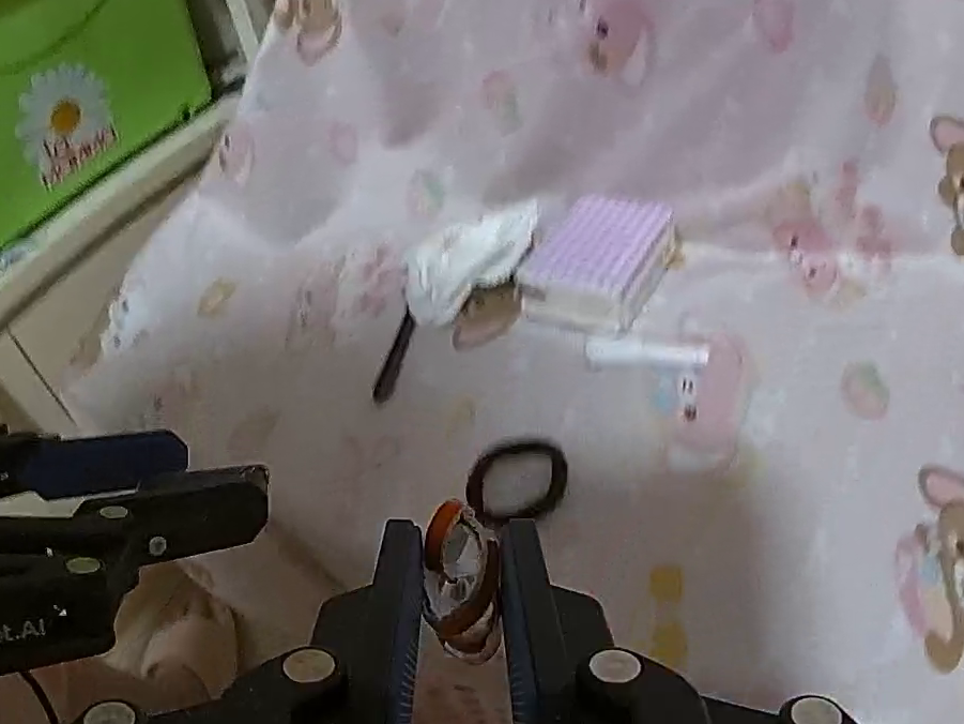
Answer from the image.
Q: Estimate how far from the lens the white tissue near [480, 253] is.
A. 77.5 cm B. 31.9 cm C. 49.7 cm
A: B
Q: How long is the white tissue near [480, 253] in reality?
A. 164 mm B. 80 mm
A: B
